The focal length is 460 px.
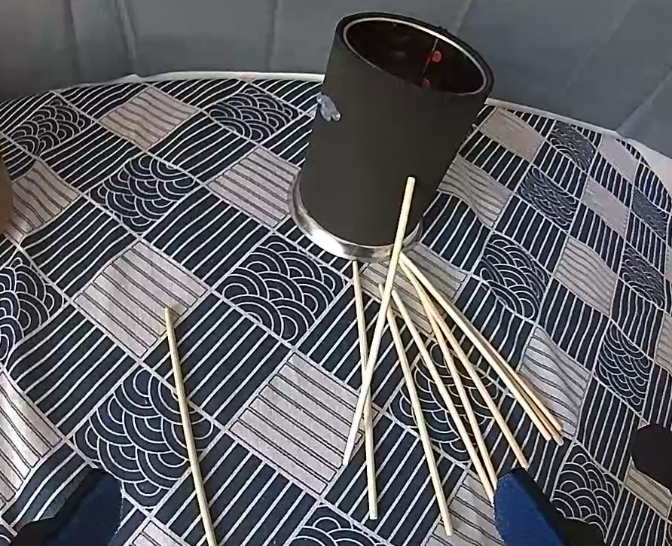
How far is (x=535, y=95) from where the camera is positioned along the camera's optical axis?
559 millimetres

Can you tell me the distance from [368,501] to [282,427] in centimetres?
7.5

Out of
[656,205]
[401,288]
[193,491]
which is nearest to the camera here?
[193,491]

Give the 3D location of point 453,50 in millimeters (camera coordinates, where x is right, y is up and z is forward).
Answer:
(88, 167, 310)

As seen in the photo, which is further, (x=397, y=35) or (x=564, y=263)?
(x=564, y=263)

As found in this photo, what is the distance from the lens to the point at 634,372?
38.7cm

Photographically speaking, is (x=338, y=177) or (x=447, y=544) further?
(x=338, y=177)

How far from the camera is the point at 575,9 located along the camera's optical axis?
43.5 cm

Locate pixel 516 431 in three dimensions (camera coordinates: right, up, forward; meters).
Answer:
(0.140, -0.117, 0.322)

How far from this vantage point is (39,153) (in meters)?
0.366

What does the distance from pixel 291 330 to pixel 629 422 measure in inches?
12.62

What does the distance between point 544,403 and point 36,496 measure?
1.256 feet

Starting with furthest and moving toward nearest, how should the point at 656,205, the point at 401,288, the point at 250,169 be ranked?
the point at 656,205 > the point at 250,169 > the point at 401,288

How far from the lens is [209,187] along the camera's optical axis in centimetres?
38.4

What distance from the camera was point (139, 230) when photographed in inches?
13.66

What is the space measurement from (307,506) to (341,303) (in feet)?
0.496

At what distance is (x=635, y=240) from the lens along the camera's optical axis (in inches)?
19.81

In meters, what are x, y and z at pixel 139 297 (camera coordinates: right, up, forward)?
(-0.141, -0.015, 0.315)

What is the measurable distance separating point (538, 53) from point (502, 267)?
0.989 ft

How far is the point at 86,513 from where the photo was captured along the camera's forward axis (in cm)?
8.0

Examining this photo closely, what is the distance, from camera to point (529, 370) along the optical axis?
1.176 ft

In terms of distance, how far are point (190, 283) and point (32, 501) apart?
0.627ft
